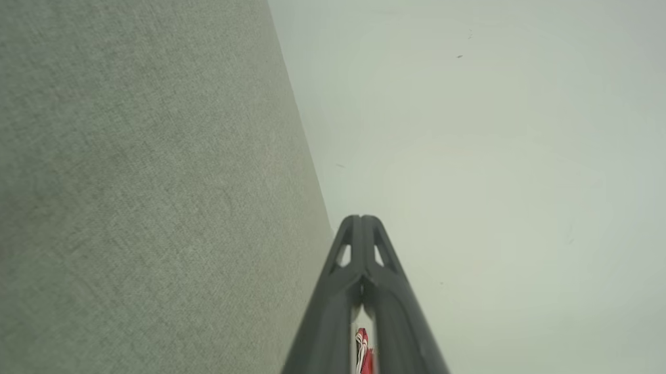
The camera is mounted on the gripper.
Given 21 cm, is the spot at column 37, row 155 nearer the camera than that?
Yep.
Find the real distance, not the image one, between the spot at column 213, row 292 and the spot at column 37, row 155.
121 mm or so.
